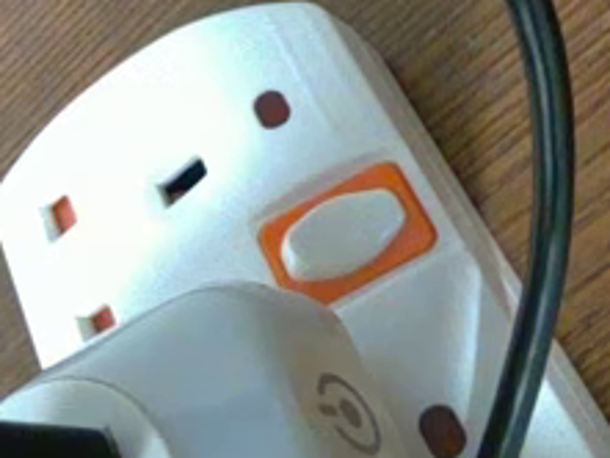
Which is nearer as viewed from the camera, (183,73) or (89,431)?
(89,431)

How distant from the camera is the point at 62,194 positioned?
16.0cm

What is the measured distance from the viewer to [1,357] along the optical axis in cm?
20.0

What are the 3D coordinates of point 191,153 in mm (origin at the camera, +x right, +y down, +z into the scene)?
(-16, -12, 144)

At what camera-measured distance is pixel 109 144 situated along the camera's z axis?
0.16 m

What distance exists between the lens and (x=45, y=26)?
220 millimetres

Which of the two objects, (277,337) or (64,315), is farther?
(64,315)

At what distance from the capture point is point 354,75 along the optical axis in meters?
0.14

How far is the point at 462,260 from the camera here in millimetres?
119

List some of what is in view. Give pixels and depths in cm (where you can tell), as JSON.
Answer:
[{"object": "black cable", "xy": [545, 92]}, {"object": "white adapter", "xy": [200, 451], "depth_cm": 8.9}, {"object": "white socket", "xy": [241, 106], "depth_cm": 14.1}]

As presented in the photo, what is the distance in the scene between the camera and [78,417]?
95mm

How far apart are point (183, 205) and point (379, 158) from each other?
0.03 metres

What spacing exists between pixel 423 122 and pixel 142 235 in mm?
48

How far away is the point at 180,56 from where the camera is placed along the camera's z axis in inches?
5.97

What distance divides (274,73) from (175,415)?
6.6 centimetres

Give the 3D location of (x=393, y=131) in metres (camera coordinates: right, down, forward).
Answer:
(0.013, -0.014, 0.130)

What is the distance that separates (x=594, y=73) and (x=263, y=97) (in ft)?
0.17
